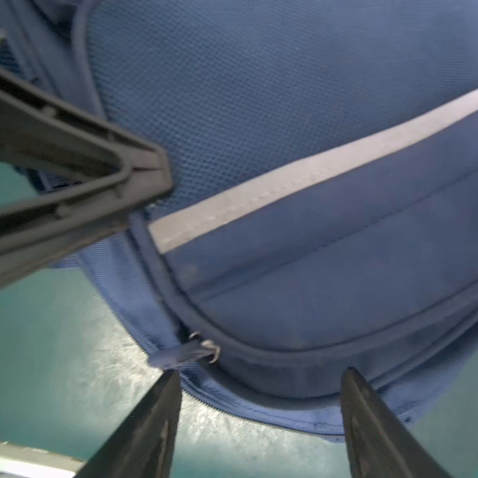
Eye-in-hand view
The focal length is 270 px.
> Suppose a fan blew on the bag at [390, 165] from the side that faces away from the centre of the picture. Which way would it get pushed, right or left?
left
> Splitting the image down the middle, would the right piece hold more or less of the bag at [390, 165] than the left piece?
more
